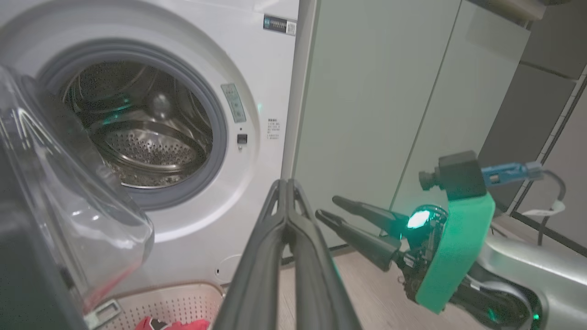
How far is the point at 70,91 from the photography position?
1.226 feet

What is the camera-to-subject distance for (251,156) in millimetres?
536

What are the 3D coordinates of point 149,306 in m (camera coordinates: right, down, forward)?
(-0.336, 0.354, 0.525)

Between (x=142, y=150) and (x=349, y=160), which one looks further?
(x=349, y=160)

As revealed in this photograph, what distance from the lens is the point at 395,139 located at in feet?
2.25

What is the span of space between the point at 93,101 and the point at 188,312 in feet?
1.75

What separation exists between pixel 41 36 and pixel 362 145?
0.68 m

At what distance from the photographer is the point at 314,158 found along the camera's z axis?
0.60 meters

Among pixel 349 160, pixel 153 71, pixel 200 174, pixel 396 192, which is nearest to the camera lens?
pixel 153 71

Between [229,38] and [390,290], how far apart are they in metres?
0.86

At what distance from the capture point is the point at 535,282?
15.6 cm

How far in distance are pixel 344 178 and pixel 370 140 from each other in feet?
0.44

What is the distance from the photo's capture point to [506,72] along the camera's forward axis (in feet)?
2.46

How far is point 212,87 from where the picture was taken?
0.44 m

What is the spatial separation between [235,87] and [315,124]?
0.20 m

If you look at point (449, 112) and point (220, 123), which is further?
point (449, 112)

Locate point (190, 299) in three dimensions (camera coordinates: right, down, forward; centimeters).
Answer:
(-25.1, 35.1, 55.6)

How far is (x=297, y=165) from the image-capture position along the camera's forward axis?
0.59m

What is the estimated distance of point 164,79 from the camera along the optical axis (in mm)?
411

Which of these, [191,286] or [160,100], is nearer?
[160,100]

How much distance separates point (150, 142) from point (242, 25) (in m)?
0.29

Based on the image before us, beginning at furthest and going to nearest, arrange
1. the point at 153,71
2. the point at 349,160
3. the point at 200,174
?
the point at 349,160 > the point at 200,174 > the point at 153,71

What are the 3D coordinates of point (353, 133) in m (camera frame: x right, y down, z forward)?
(0.167, -0.067, 0.610)
